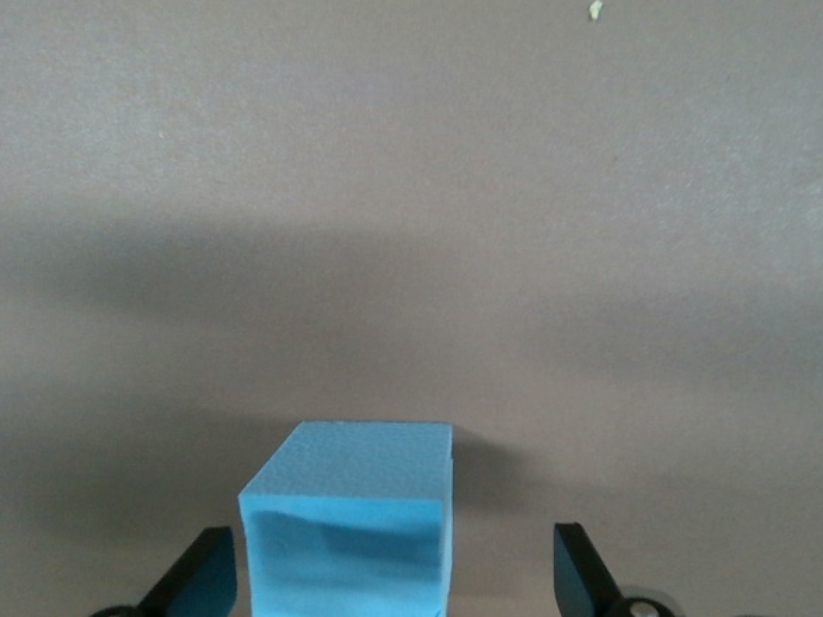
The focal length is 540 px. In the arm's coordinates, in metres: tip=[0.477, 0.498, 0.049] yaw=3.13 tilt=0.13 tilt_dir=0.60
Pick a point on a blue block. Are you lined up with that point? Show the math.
Blue block: at (348, 546)
Where the gripper would land: (395, 536)
Error right in the picture ≈ -0.010 m
Error up in the picture ≈ 0.009 m
Picture right, in the arm's axes = (cos(yaw), sin(yaw)) = (cos(3.13), sin(3.13)) = (-1.000, 0.012)
Picture up, in the arm's axes = (-sin(yaw), cos(yaw)) = (-0.012, -1.000)
Move = error right × picture right + error up × picture up = -0.010 × (-1.000, 0.012) + 0.009 × (-0.012, -1.000) = (0.010, -0.009) m
Goal = tip + move = (0.477, 0.498) + (0.010, -0.009) = (0.487, 0.489) m
Distance to move = √(0.010² + (-0.009)²) = 0.013 m
Lined up (within 0.02 m)? 0.013 < 0.02, so yes
